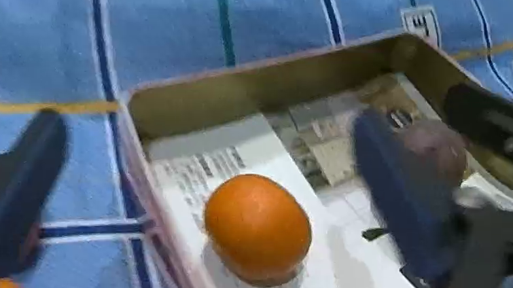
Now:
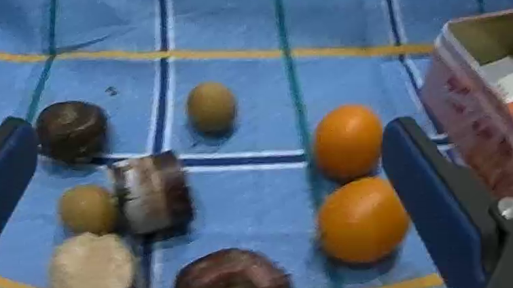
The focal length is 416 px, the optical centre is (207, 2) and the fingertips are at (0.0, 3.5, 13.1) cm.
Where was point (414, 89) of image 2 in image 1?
[116, 157]
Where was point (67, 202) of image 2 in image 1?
out of view
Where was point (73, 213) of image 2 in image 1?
out of view
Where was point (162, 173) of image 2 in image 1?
out of view
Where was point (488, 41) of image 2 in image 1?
[229, 95]
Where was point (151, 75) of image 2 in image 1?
out of view
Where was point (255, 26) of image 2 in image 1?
out of view
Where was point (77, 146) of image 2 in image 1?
out of view
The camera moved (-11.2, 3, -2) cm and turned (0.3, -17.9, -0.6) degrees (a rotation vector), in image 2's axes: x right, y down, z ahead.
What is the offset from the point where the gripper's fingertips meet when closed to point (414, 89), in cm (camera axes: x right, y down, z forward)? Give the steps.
Same point in image 1: (116, 157)
Lens distortion: too large to triangulate
Depth by eye ≈ 23.2 cm
Right of the camera ≈ 12.9 cm
Down from the camera ≈ 5.4 cm
Offset = (right, down, depth) - fingertips = (12.9, 5.4, 23.2) - (0.0, 3.5, 13.1) = (12.9, 1.9, 10.1) cm
Would closing now pinch that exact spot? no
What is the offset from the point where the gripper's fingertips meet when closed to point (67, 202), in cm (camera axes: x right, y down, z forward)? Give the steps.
Same point in image 1: out of view, so can't triangulate
Depth by eye ≈ 15.5 cm
Right of the camera ≈ -5.9 cm
Down from the camera ≈ 8.5 cm
Offset = (right, down, depth) - fingertips = (-5.9, 8.5, 15.5) - (0.0, 3.5, 13.1) = (-5.9, 5.0, 2.4) cm
Would closing now pinch that exact spot? no
